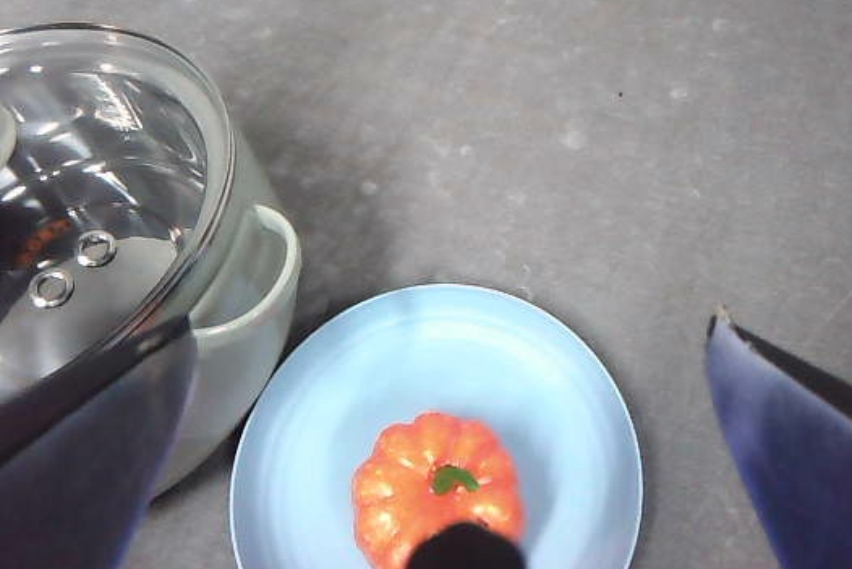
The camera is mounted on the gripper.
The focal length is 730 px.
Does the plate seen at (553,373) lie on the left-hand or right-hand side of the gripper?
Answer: Right for the plate seen at (553,373).
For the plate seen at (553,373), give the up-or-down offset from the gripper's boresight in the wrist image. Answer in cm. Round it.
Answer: Around 16 cm down, I think.
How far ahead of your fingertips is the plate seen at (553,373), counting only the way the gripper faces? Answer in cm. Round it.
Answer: Still 22 cm.
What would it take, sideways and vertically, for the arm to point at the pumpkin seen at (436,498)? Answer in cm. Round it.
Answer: You'd go 1 cm to the left and 16 cm down.
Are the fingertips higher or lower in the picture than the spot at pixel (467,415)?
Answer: The fingertips are higher in the picture.
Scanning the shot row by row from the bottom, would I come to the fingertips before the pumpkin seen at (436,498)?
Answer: No.
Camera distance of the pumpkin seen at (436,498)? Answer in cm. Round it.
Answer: 31 cm or so.
